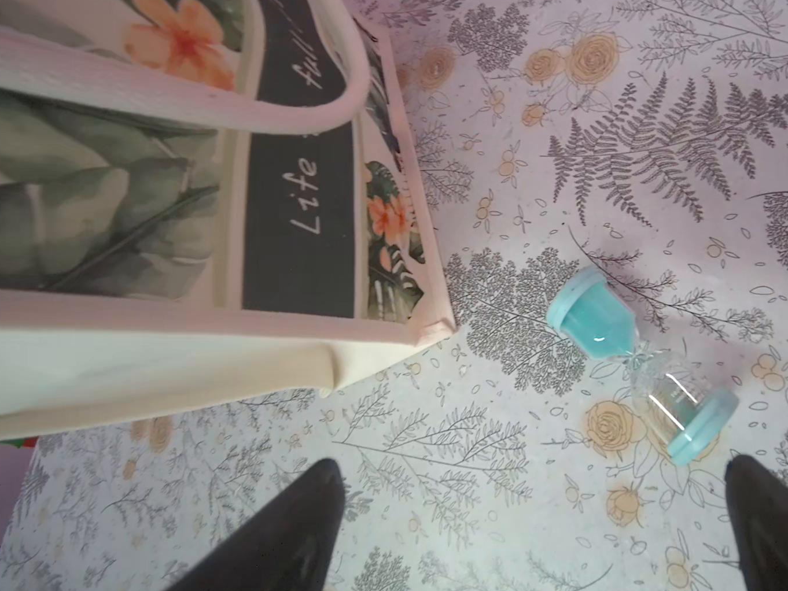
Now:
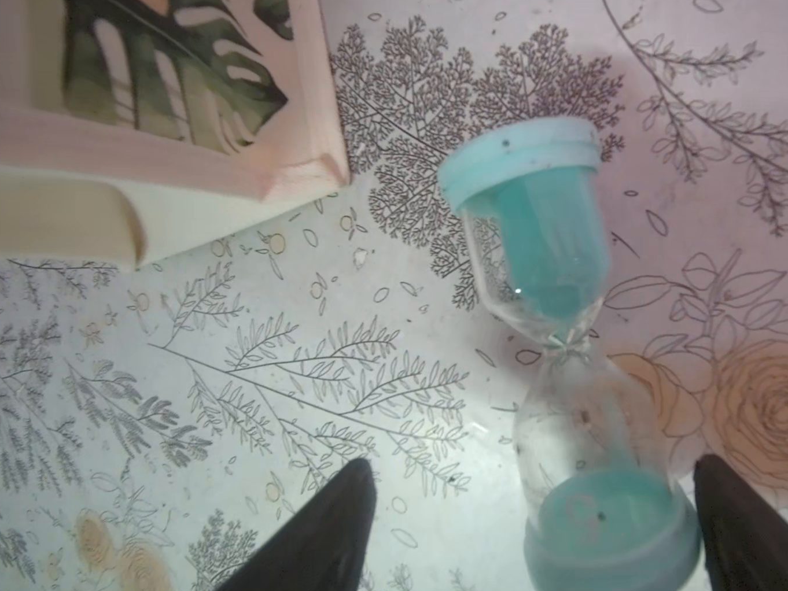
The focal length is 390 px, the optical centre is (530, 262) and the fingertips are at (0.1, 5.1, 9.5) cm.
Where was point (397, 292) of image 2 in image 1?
[484, 386]
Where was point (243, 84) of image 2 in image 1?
[407, 289]
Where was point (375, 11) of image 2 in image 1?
[466, 246]
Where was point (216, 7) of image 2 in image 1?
[400, 259]
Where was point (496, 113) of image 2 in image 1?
[529, 289]
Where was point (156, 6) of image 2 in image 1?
[387, 268]
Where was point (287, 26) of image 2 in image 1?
[422, 257]
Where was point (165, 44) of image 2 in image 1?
[390, 283]
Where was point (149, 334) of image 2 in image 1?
[333, 435]
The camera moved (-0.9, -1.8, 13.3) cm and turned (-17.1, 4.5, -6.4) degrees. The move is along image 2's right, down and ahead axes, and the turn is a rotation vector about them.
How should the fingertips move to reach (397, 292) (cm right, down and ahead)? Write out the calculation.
Match in image 1: (484, 386)
Lens distortion: small
Corrected for the turn = (484, 386) rotated by (17.1, -4.5, 6.4) degrees = (448, 259)
Parallax in x = 448 − 397 = 51 px
Pixels from centre = 448 − 530 = -82 px
Depth = (focal length × move right − pixels from centre × move ahead) / parallax = (390 × (-0.9) − (-82) × 13.3) / 51 = (-351 − (-1090.6)) / 51 = 739.6 / 51 = 14.5 cm
Right of the camera = (x − centre x) × depth / focal length = (397 − 530) × 14.5 / 390 = -4.9 cm
Down from the camera = (y − centre y) × depth / focal length = (292 − 262) × 14.5 / 390 = 1.1 cm
From the fingertips = (right, down, depth) − fingertips = (-4.9, 1.1, 14.5) − (0.1, 5.1, 9.5) = (-5.0, -4.0, 5.0) cm
Is that point where the fingertips would close? no
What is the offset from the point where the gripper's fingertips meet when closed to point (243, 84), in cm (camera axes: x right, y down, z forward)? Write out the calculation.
Match in image 1: (407, 289)
Lens distortion: small
Corrected for the turn = (407, 289) rotated by (17.1, -4.5, 6.4) degrees = (372, 153)
Parallax in x = 372 − 243 = 129 px
Pixels from centre = 372 − 530 = -158 px
Depth = (focal length × move right − pixels from centre × move ahead) / parallax = (390 × (-0.9) − (-158) × 13.3) / 129 = (-351 − (-2101.4)) / 129 = 1750.4 / 129 = 13.6 cm
Right of the camera ≈ -10.1 cm
Down from the camera ≈ -5.8 cm
From the fingertips = (right, down, depth) − fingertips = (-10.1, -5.8, 13.6) − (0.1, 5.1, 9.5) = (-10.2, -10.9, 4.1) cm
Is that point where the fingertips would close? no
